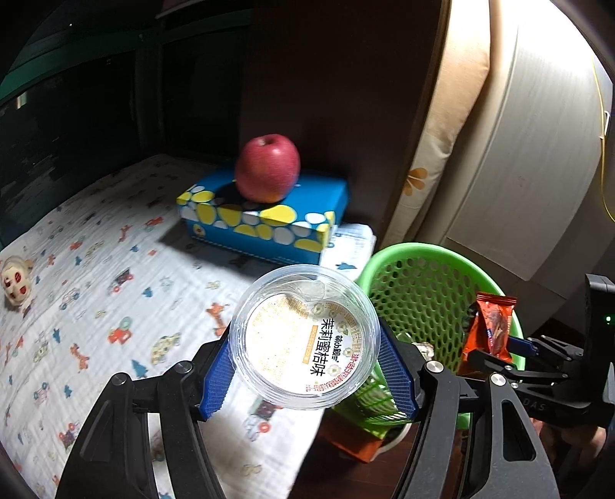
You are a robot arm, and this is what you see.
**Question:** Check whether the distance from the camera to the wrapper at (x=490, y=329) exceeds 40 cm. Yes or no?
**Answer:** no

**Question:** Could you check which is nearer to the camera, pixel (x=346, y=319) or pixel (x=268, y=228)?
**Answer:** Closer: pixel (x=346, y=319)

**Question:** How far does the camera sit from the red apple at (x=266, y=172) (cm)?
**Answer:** About 25.6 cm from the camera.

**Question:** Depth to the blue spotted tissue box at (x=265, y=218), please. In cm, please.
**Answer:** The depth is 27.7 cm.

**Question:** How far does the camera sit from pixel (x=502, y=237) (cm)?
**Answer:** About 50.0 cm from the camera.

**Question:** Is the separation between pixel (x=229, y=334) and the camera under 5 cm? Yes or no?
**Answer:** no

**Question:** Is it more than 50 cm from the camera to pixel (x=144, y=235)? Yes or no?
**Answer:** no

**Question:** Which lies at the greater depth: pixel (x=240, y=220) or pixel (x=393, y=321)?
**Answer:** pixel (x=393, y=321)

